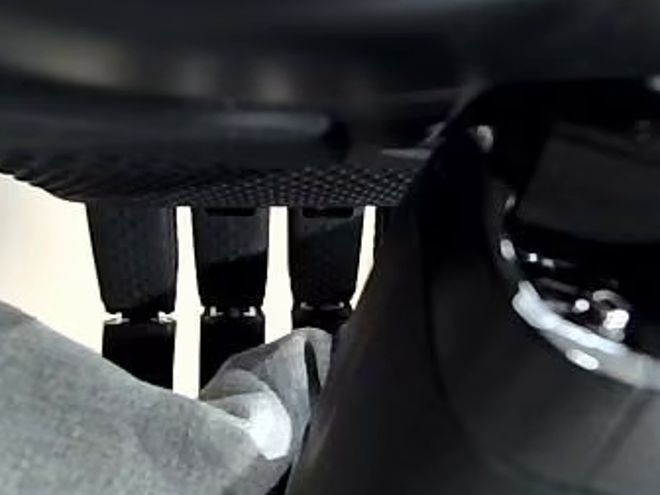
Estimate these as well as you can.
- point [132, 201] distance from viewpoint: 0.09 m
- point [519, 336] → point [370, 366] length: 0.02 m
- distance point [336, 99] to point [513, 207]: 0.02 m
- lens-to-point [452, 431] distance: 0.07 m
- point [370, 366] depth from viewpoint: 0.08 m
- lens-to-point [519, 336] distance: 0.06 m
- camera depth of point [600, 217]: 0.07 m
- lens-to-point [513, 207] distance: 0.07 m
